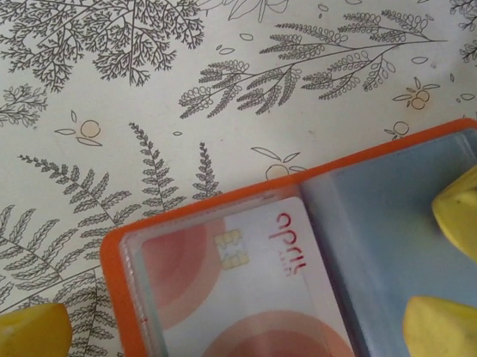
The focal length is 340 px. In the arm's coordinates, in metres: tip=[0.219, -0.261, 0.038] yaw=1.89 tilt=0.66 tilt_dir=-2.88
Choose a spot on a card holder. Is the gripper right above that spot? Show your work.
Card holder: at (125, 280)
Where the gripper would land: (234, 311)
Offset right in the picture ≈ -0.035 m
Offset up in the picture ≈ 0.009 m
Picture right, in the arm's axes = (cos(yaw), sin(yaw)) = (cos(1.89), sin(1.89)) = (-0.314, 0.949)
Picture up, in the arm's axes = (-sin(yaw), cos(yaw)) = (-0.949, -0.314)
Move = offset right × picture right + offset up × picture up = -0.035 × (-0.314, 0.949) + 0.009 × (-0.949, -0.314) = (0.002, -0.036) m
Target = tip + move = (0.219, -0.261) + (0.002, -0.036) = (0.221, -0.297) m
Length of the move = √(0.002² + (-0.036)²) = 0.036 m
Lined up (within 0.02 m)? 0.036 ≥ 0.02, so no
